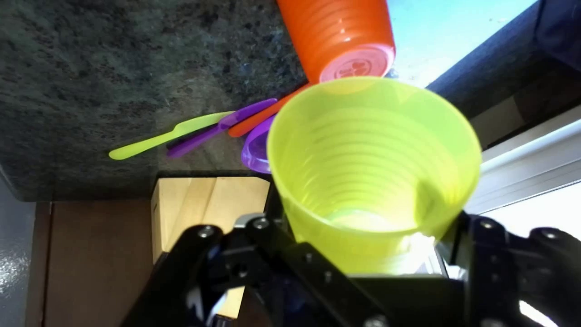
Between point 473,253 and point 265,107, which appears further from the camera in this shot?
point 265,107

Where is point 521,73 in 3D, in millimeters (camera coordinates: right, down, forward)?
(295, -117, 430)

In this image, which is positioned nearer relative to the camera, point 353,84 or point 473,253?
point 473,253

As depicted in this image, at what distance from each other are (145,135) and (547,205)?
588mm

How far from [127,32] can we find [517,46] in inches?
15.67

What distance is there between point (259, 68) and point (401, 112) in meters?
0.20

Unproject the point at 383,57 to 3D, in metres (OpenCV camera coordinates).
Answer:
(0.056, -0.066, 0.207)

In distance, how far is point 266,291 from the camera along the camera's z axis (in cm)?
11.1

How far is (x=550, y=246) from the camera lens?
109 mm

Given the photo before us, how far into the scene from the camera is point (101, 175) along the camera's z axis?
1.583ft

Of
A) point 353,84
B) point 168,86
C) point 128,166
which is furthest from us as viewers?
point 128,166

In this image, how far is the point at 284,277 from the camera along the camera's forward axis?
0.306ft

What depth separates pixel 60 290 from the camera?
502 mm

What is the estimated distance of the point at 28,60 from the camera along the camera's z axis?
10.44 inches

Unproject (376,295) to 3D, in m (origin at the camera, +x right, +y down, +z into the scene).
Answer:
(0.022, 0.035, 0.089)

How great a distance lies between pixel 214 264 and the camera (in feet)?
0.34

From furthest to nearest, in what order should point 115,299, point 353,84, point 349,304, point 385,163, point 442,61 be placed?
point 115,299 > point 442,61 > point 385,163 > point 353,84 > point 349,304

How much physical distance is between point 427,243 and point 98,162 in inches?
17.50

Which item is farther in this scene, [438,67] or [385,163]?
[438,67]

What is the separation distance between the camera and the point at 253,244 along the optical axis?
11.2cm

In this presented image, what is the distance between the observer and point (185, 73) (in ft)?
1.03

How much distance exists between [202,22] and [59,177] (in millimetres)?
350

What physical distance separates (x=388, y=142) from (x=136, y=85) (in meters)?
0.25
